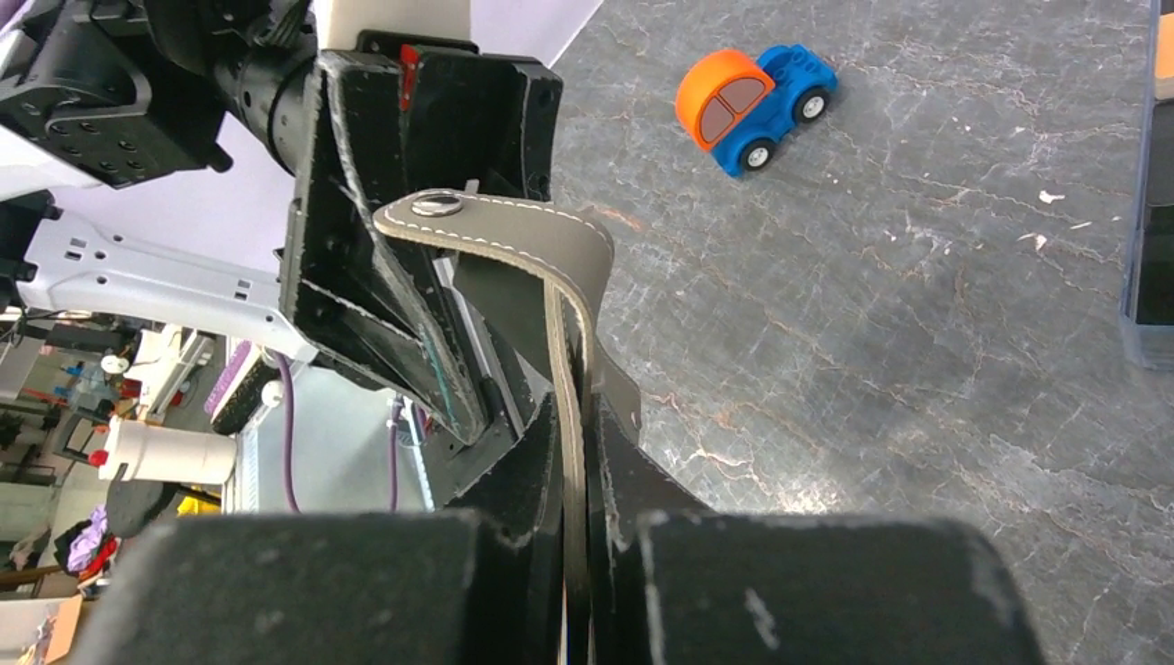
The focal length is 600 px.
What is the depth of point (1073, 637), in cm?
25.4
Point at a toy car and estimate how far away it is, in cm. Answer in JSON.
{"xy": [748, 100], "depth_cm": 40.5}
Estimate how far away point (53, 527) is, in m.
3.986
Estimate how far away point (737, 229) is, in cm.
43.7
